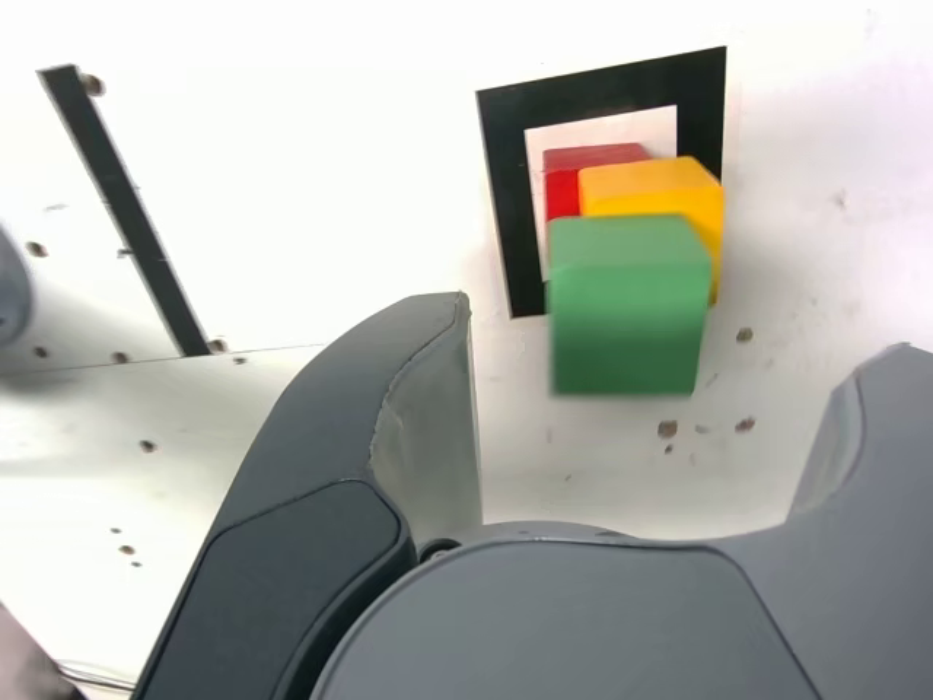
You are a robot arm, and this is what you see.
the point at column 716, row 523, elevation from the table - 0.00 m
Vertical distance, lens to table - 0.25 m
